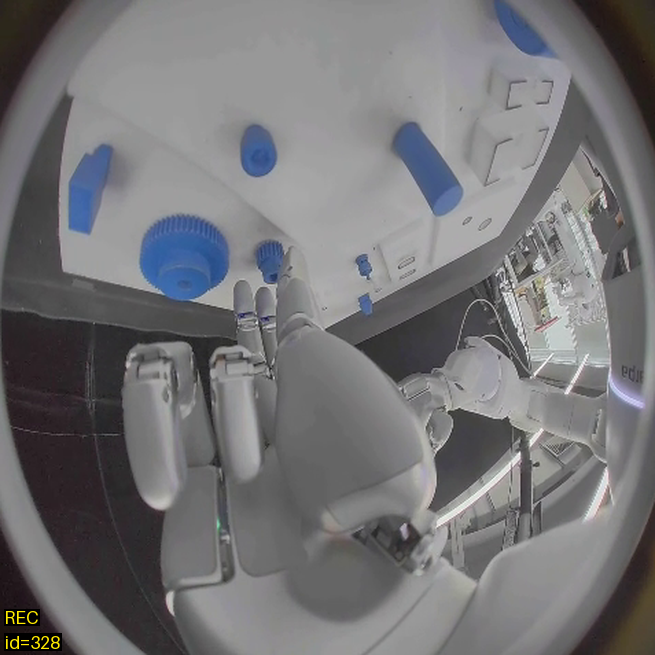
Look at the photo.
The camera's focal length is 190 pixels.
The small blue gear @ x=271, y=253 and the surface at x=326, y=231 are 4cm apart.
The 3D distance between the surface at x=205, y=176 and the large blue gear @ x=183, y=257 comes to 4cm.
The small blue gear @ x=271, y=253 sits 12cm from the camera.
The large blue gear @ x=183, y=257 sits 8cm from the camera.
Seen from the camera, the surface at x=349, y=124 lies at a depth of 6cm.
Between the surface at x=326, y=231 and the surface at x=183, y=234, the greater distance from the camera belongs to the surface at x=326, y=231.
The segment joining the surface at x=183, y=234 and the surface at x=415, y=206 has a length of 16cm.
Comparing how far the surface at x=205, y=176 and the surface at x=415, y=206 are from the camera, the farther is the surface at x=415, y=206.
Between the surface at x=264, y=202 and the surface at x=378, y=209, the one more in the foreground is the surface at x=264, y=202.
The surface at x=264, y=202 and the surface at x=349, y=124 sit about 6cm from each other.
